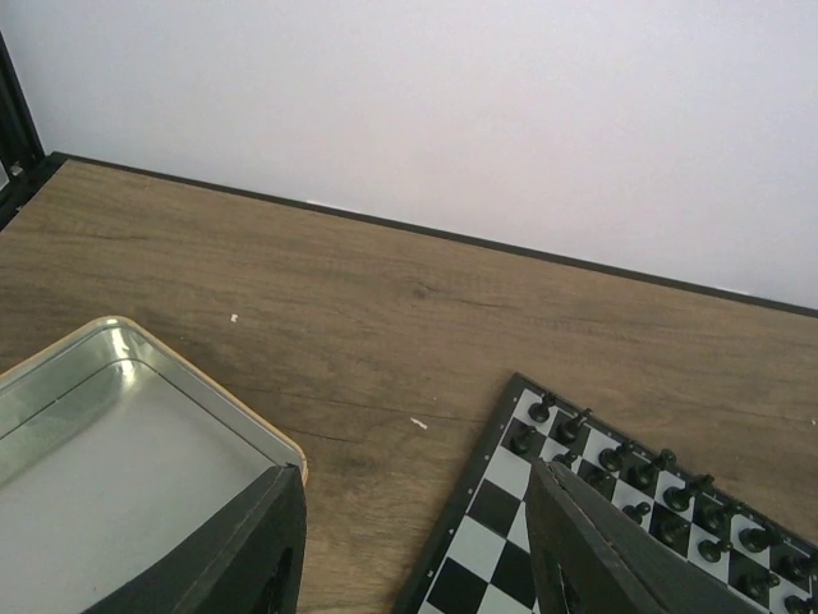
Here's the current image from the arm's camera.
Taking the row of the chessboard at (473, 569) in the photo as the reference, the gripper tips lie above it.
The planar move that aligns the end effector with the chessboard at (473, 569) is 4cm to the right and 22cm down.
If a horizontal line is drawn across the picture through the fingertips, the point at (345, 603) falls below it.
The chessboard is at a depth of 33cm.
